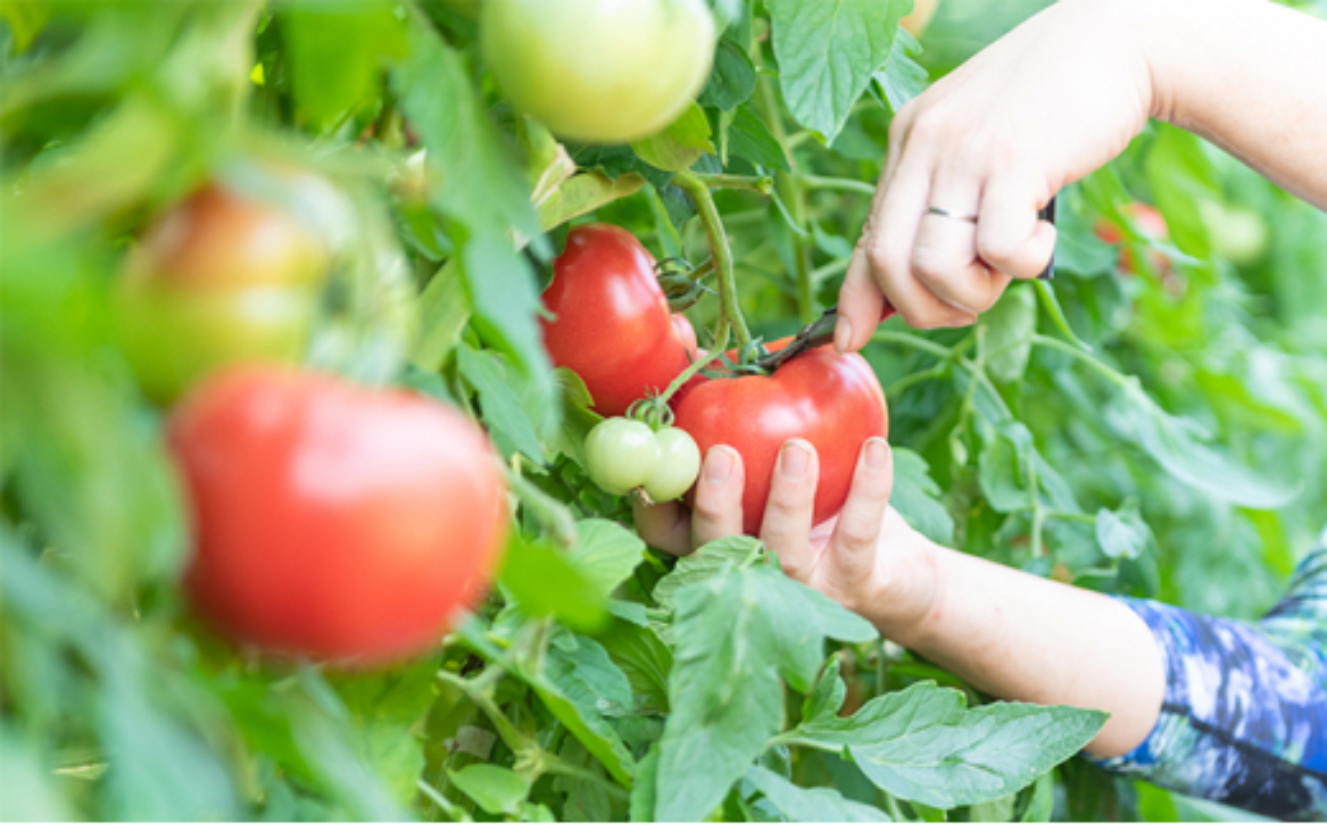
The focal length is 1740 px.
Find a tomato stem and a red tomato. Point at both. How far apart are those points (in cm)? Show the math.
Tomato stem: at (718, 254), depth ≈ 69.3 cm
Red tomato: at (335, 512), depth ≈ 41.2 cm
Difference in the image plane ≈ 13.2 cm
Depth difference = 69.3 - 41.2 = 28.1 cm
Total distance = sqrt(difference in the image plane^2 + depth difference^2) = sqrt(13.2^2 + 28.1^2) = 31.0 cm
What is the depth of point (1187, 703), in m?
0.97
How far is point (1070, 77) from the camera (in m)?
0.73
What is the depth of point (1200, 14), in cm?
81.6
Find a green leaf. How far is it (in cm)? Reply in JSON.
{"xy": [976, 752], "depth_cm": 63.7}
